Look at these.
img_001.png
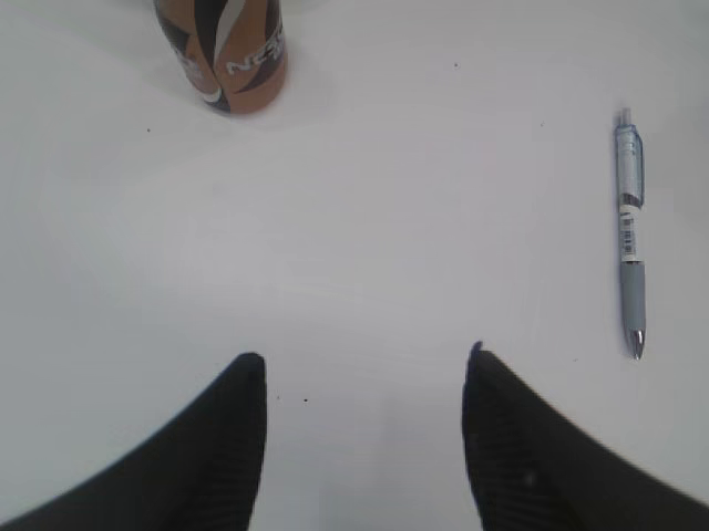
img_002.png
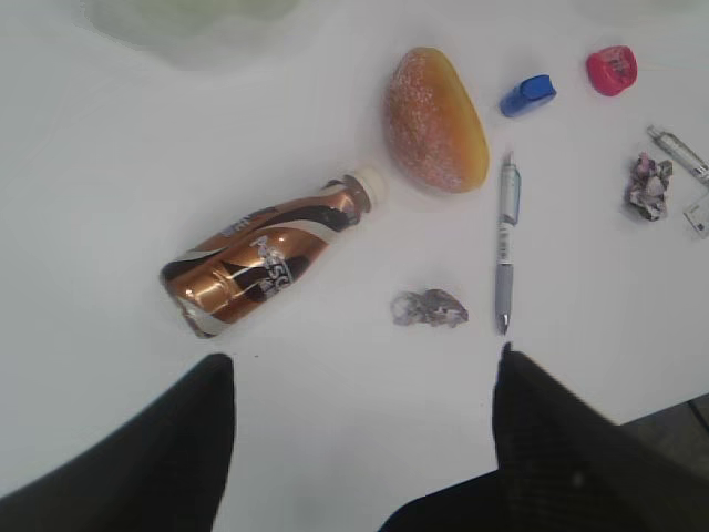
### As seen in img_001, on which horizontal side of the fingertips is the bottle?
Left.

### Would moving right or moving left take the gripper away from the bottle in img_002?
Right.

